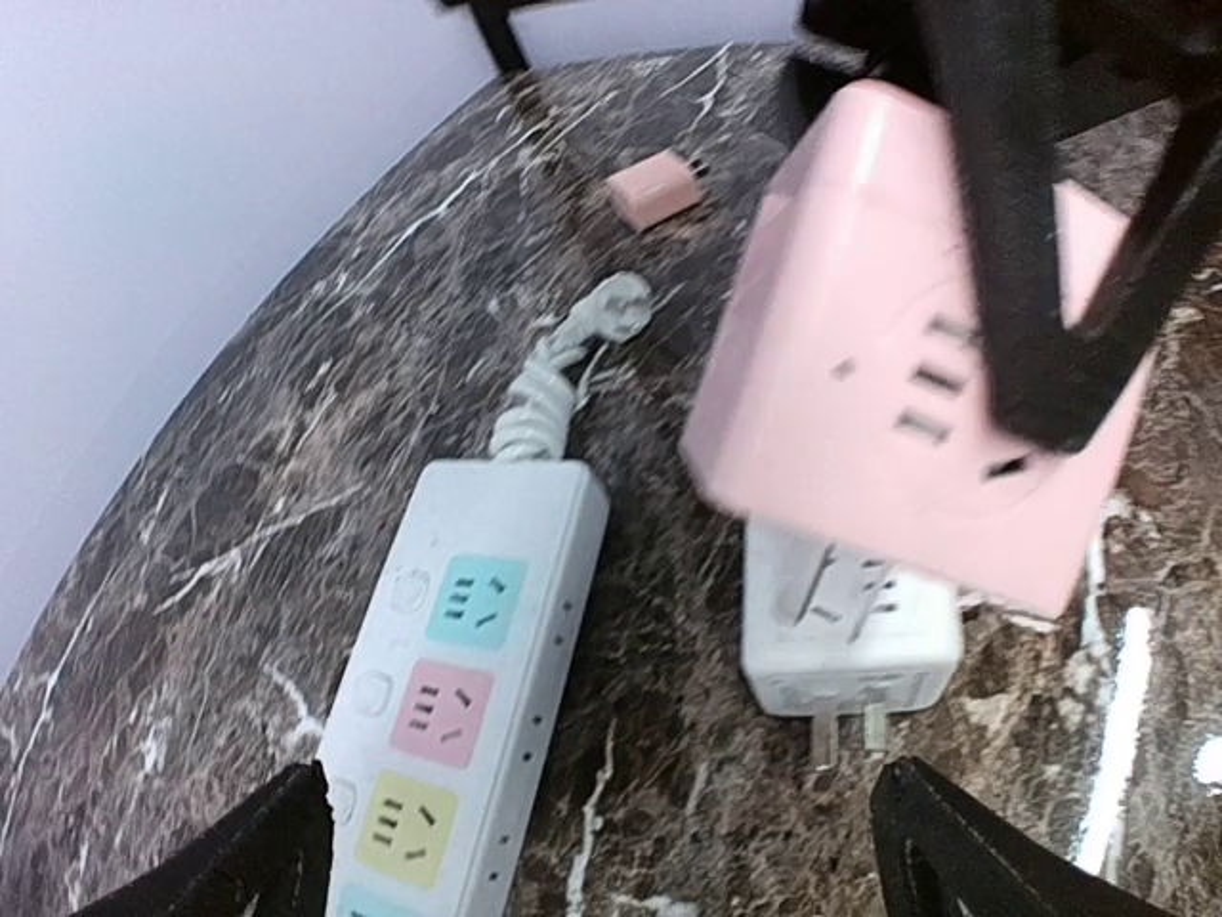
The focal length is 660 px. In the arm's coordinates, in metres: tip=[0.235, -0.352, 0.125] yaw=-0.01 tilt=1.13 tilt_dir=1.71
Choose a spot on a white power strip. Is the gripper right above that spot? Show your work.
White power strip: pixel (443, 715)
Spot straight below the gripper: (724, 855)
Error right in the picture: about -0.083 m
Error up in the picture: about 0.047 m
Picture right, in the arm's axes = (cos(yaw), sin(yaw)) = (cos(-0.01), sin(-0.01)) = (1.000, -0.010)
Picture up, in the arm's axes = (-sin(yaw), cos(yaw)) = (0.010, 1.000)
Move = error right * picture right + error up * picture up = -0.083 * (1.000, -0.010) + 0.047 * (0.010, 1.000) = (-0.083, 0.048) m
Goal = tip + move = (0.235, -0.352) + (-0.083, 0.048) = (0.152, -0.304) m
Distance to move = sqrt((-0.083)^2 + 0.048^2) = 0.096 m
Lined up (within 0.02 m)? 0.096 >= 0.02, so no
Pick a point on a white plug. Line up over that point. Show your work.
White plug: pixel (850, 635)
Spot straight below the gripper: (724, 855)
Error right in the picture: about 0.046 m
Error up in the picture: about 0.043 m
Picture right, in the arm's axes = (cos(yaw), sin(yaw)) = (cos(-0.01), sin(-0.01)) = (1.000, -0.010)
Picture up, in the arm's axes = (-sin(yaw), cos(yaw)) = (0.010, 1.000)
Move = error right * picture right + error up * picture up = 0.046 * (1.000, -0.010) + 0.043 * (0.010, 1.000) = (0.046, 0.043) m
Goal = tip + move = (0.235, -0.352) + (0.046, 0.043) = (0.281, -0.309) m
Distance to move = sqrt(0.046^2 + 0.043^2) = 0.063 m
Lined up to begin with (within 0.02 m)? 0.063 >= 0.02, so no
